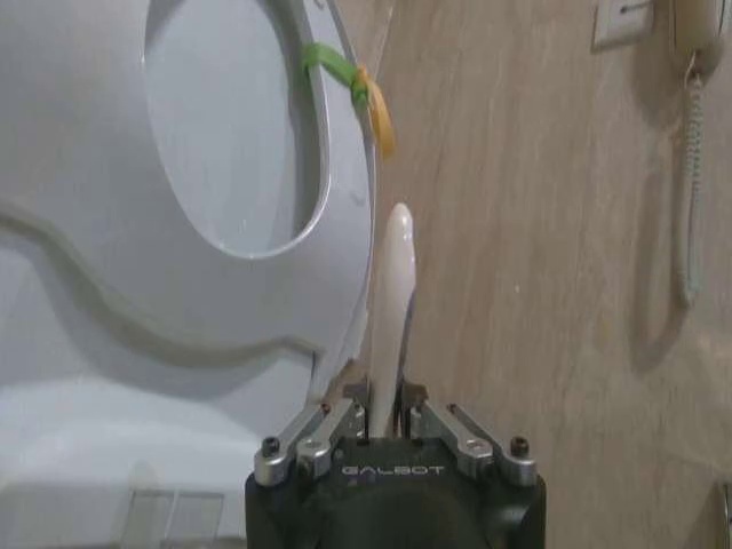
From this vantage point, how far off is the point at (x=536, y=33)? 79.1 centimetres
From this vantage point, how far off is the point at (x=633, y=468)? 50.6 centimetres
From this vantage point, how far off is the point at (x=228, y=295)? 35.6 centimetres
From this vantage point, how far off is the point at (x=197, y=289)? 33.5 centimetres
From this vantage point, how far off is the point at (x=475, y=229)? 75.6 centimetres
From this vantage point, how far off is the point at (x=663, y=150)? 58.7 centimetres
